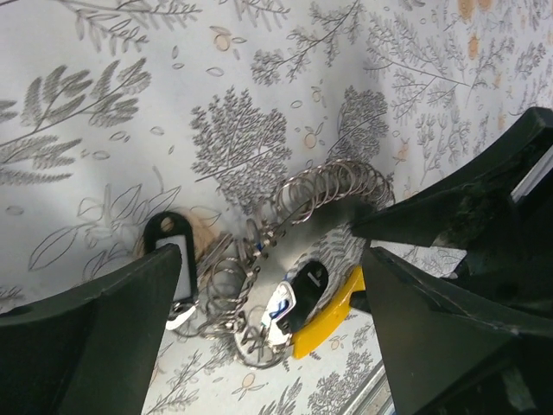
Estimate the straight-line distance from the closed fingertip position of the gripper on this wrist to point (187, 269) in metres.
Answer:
0.041

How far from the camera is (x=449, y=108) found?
296 millimetres

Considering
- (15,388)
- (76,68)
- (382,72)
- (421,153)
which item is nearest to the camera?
(15,388)

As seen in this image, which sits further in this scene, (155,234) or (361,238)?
(361,238)

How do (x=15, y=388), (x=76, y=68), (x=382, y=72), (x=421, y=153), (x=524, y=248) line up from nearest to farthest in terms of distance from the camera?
(x=15, y=388) → (x=76, y=68) → (x=524, y=248) → (x=382, y=72) → (x=421, y=153)

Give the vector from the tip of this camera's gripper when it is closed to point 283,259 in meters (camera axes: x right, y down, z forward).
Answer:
(0.007, 0.009, 0.048)

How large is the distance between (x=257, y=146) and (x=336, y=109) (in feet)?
0.210

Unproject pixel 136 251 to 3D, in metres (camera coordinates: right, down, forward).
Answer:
(-0.061, 0.017, 0.144)

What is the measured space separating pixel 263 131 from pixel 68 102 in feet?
0.288

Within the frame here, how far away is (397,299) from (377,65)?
0.574ft

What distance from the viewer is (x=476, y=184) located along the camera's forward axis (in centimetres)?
18.6

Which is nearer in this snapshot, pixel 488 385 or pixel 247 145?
pixel 488 385

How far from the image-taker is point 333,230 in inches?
8.72

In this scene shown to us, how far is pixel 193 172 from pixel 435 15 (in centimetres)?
23.9

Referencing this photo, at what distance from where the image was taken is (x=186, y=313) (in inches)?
6.33

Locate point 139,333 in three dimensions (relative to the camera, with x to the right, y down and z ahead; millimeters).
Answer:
(-45, 39, 107)

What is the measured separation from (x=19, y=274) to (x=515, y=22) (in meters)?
0.483

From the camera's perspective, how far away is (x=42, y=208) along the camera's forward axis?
0.121 metres

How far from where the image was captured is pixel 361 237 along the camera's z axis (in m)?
0.233

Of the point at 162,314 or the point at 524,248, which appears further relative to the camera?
the point at 524,248

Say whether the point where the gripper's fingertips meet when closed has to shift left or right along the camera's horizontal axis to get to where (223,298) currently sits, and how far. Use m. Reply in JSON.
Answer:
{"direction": "left", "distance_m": 0.025}

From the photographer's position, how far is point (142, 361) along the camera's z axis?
109mm

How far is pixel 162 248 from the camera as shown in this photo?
137mm

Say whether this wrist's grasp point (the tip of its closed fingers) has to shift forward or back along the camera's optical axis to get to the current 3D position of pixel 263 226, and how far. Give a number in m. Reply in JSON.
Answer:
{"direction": "forward", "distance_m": 0.035}

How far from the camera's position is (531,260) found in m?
0.139

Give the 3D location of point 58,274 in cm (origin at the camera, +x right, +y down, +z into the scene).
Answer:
(-8.4, 2.4, 12.7)

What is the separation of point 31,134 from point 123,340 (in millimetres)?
79
